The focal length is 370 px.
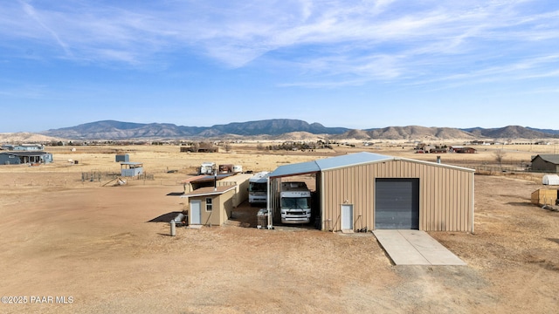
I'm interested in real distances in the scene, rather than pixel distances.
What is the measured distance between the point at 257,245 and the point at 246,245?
531 millimetres

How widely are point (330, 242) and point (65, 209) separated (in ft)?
69.0

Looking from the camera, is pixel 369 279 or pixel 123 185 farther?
pixel 123 185

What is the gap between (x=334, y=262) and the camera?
1590 centimetres

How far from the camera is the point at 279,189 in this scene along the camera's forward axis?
98.4ft

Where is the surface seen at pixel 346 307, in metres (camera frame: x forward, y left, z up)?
(11.52, -2.09, -4.70)

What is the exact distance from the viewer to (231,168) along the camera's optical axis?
52.9 meters

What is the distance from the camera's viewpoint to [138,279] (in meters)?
13.9

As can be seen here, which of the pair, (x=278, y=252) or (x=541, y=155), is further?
(x=541, y=155)

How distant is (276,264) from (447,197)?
1120 cm

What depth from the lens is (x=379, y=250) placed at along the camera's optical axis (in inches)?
687

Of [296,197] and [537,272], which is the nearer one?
[537,272]

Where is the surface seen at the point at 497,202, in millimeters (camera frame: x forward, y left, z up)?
(30297, -17891, -3765)

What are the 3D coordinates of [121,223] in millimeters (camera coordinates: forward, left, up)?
(23406, 9999, -4238)

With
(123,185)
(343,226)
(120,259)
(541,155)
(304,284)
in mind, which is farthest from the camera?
(541,155)

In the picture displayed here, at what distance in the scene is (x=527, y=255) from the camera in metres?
16.6

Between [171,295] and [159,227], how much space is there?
10780 mm

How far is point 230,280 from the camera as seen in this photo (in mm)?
13852

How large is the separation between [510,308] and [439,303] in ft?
6.74

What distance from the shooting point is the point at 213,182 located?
102 feet

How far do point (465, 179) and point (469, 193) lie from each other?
0.80m

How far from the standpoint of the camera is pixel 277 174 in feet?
79.4

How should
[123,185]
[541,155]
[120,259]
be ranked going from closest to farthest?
[120,259] → [123,185] → [541,155]
